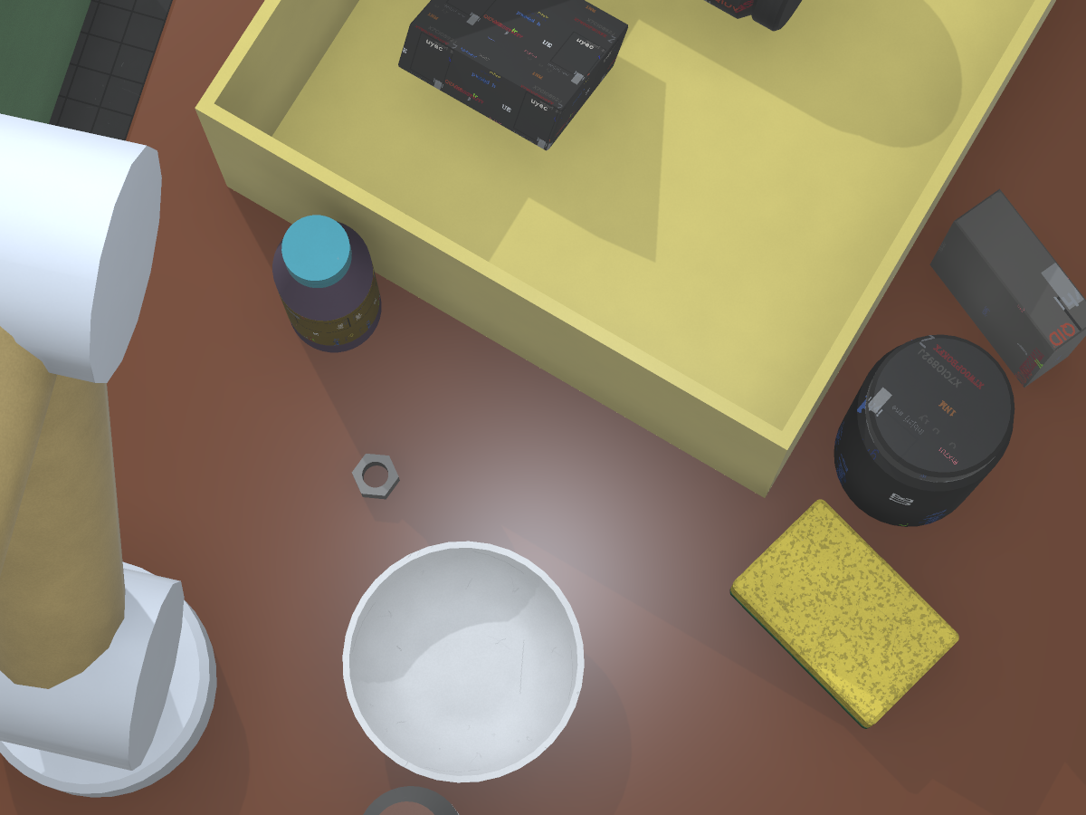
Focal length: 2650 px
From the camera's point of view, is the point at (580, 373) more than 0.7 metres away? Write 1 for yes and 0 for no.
1
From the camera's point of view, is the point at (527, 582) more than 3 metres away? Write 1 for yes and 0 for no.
0
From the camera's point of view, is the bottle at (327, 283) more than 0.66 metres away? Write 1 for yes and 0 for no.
1
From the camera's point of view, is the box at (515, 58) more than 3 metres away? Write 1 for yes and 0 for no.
0
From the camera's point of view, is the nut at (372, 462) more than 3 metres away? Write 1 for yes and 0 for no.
0
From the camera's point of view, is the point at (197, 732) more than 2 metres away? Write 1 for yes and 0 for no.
0
